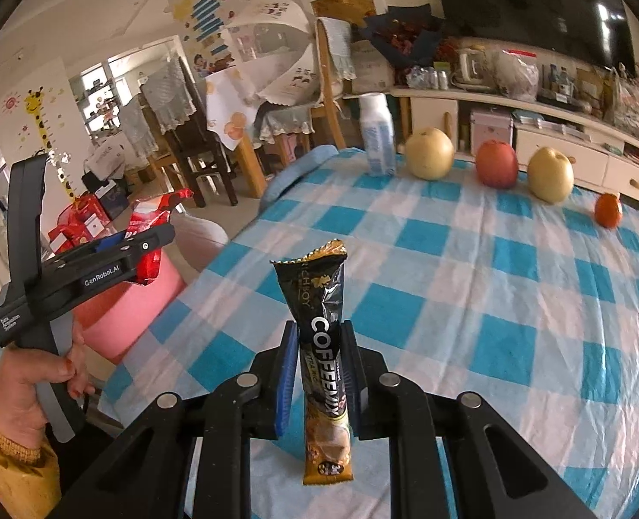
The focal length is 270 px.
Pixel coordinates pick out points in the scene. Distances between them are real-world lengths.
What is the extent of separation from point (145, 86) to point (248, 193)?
96.6 centimetres

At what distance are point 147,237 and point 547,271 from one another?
37.8cm

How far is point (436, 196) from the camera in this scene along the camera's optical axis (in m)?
0.339

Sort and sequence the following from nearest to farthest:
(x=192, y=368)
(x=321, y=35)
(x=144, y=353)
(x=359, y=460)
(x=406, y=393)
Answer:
(x=406, y=393) < (x=359, y=460) < (x=192, y=368) < (x=144, y=353) < (x=321, y=35)

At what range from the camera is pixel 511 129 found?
0.889m

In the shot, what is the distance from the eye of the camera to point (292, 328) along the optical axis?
10.8 centimetres

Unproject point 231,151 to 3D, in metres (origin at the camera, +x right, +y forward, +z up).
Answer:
(-0.498, 1.361, 0.615)

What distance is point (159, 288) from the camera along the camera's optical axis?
300 mm

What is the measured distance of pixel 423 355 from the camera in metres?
0.187

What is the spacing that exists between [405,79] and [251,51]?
2.734ft

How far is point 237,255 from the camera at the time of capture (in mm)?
340

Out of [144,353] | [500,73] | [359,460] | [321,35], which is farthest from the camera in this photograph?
[321,35]

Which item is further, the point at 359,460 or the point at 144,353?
the point at 144,353

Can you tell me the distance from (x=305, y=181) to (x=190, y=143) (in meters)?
1.259

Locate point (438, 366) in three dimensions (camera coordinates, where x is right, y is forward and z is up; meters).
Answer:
(0.091, 0.176, -0.081)

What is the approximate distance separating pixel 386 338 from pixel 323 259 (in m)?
0.125

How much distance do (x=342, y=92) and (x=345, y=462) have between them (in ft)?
5.497

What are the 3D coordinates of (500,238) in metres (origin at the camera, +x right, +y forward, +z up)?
(0.208, 0.254, 0.025)

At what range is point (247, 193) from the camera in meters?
1.593

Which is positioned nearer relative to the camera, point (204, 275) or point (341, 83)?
point (204, 275)

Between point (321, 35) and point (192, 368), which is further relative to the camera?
point (321, 35)

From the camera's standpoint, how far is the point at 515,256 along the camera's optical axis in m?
0.230

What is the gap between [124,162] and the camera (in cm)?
239.5
